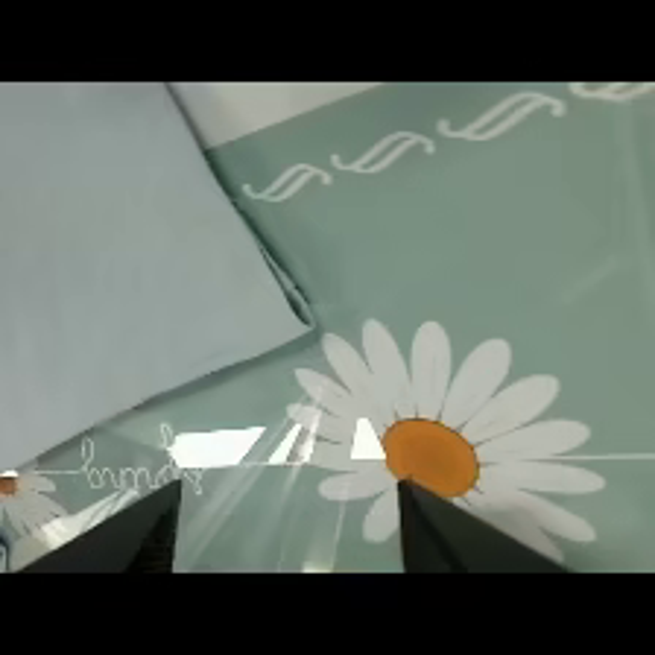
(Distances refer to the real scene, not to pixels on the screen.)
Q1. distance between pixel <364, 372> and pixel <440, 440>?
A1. approx. 38 millimeters

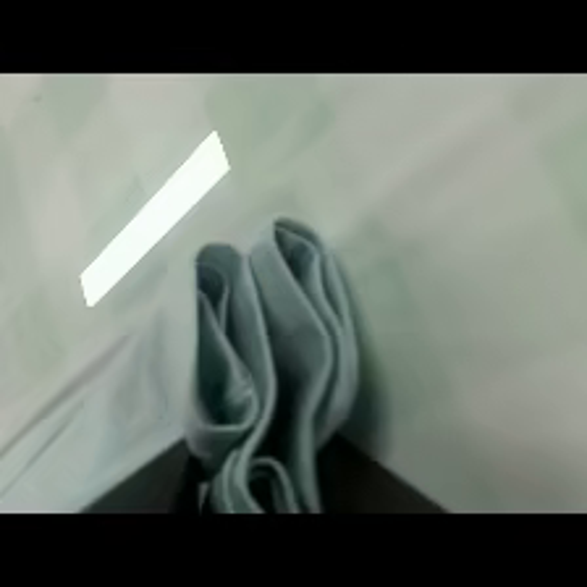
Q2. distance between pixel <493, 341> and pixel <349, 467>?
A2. approx. 48 millimeters

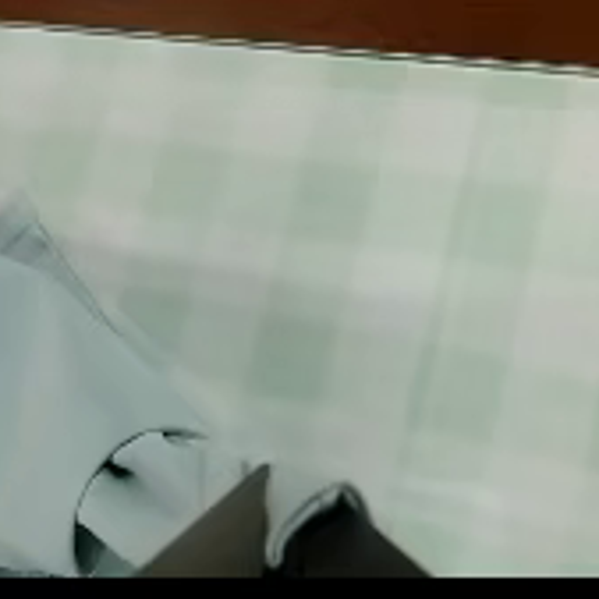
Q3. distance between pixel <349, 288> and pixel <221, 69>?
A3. approx. 143 millimeters

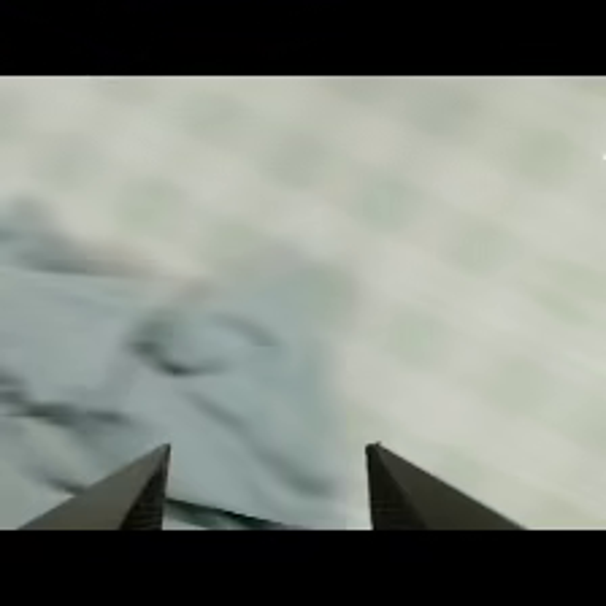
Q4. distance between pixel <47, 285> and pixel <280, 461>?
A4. approx. 223 millimeters

